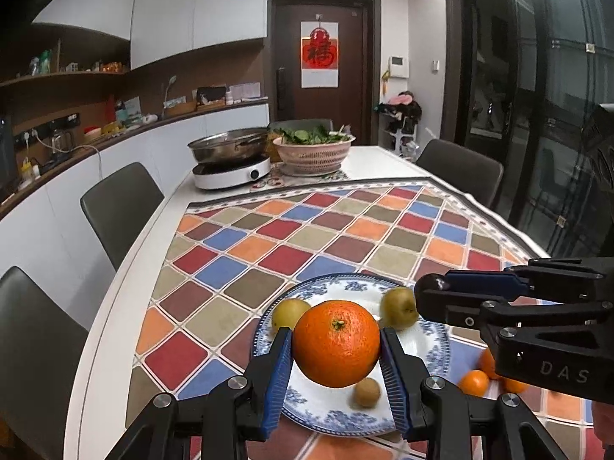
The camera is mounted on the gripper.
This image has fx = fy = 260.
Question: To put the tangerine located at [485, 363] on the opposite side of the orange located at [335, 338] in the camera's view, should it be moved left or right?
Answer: left

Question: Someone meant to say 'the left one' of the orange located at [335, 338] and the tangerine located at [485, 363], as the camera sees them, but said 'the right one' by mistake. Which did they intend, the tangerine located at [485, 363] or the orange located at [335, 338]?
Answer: the orange

